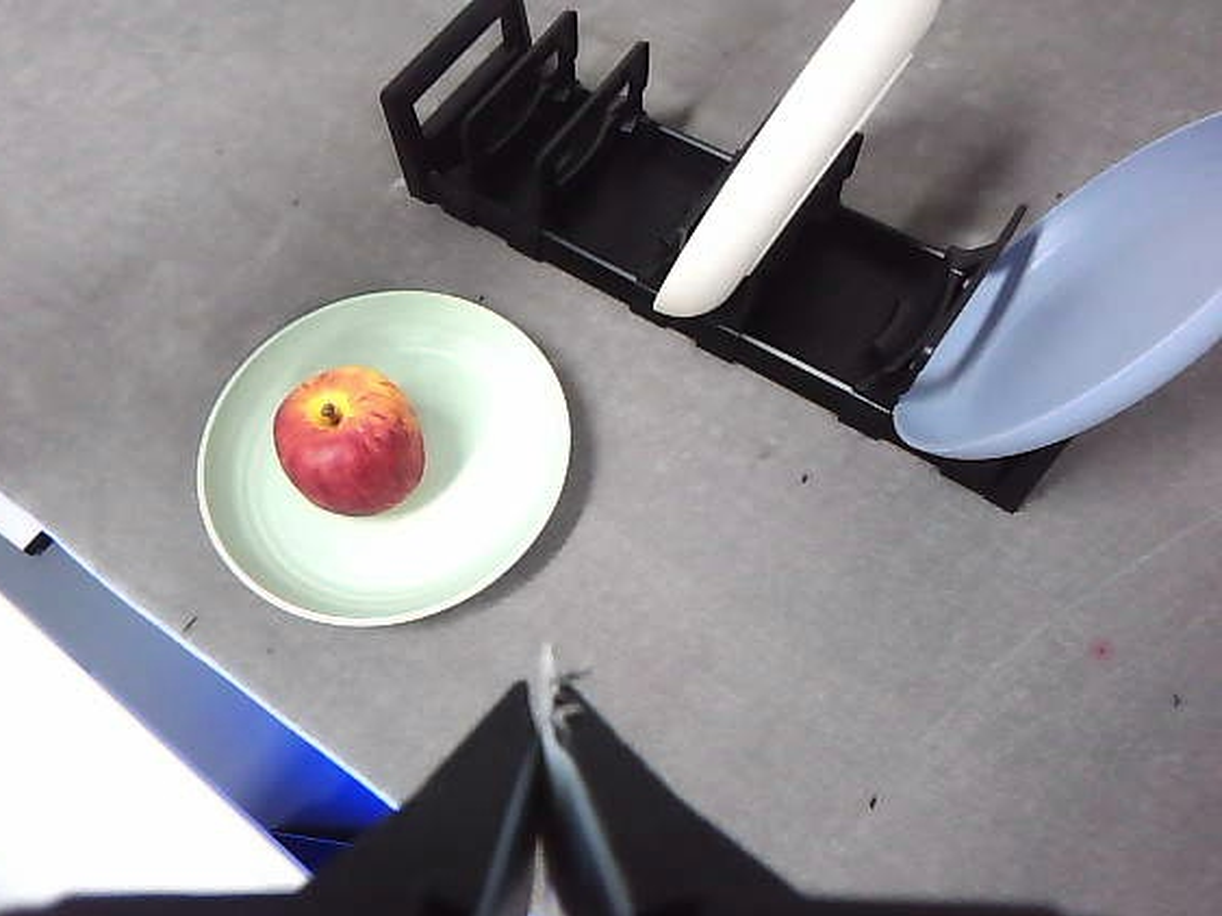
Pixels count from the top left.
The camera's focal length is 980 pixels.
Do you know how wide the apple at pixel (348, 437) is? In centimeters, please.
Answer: around 7.0 centimeters
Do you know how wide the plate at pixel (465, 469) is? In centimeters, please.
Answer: around 19.7 centimeters
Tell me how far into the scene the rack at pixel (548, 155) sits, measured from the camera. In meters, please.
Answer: around 0.525 meters
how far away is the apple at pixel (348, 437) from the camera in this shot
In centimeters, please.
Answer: around 47.0 centimeters
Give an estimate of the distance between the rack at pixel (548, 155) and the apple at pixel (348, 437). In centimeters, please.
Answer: around 19.1 centimeters
